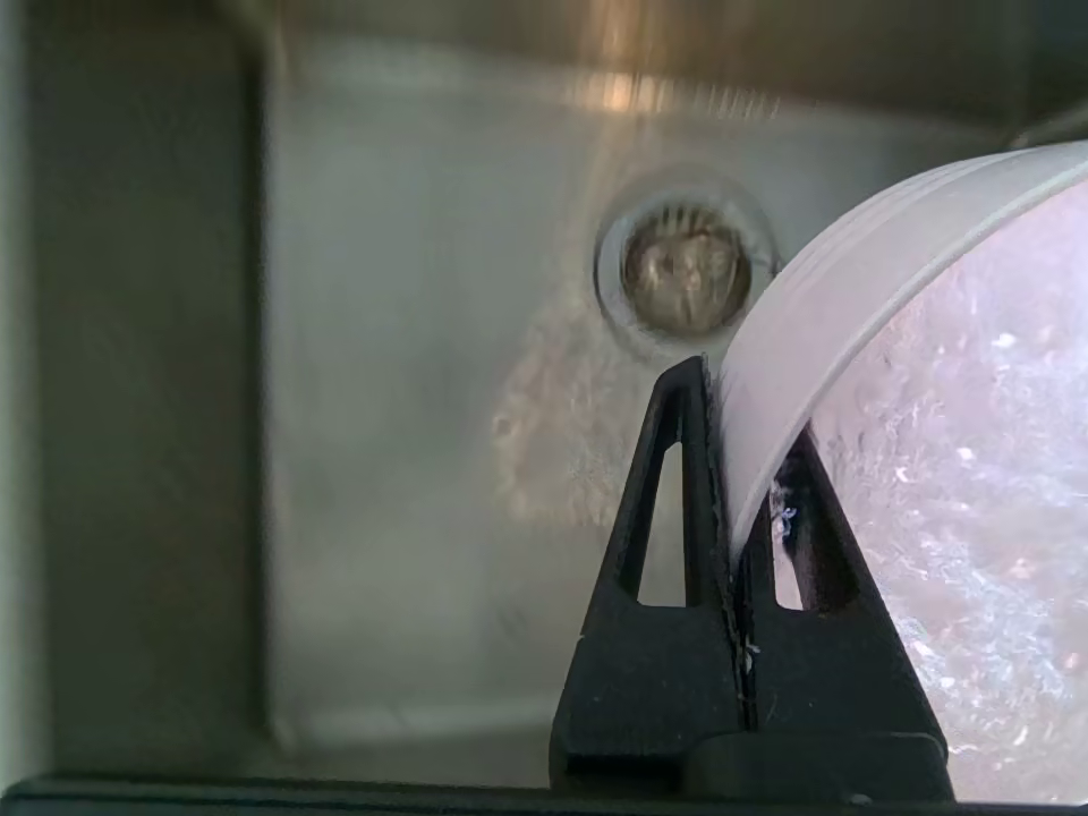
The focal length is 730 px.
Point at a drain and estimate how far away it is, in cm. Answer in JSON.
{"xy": [685, 245], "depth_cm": 44.5}
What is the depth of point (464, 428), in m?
0.42
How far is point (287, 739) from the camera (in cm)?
40.1
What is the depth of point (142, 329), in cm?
25.6
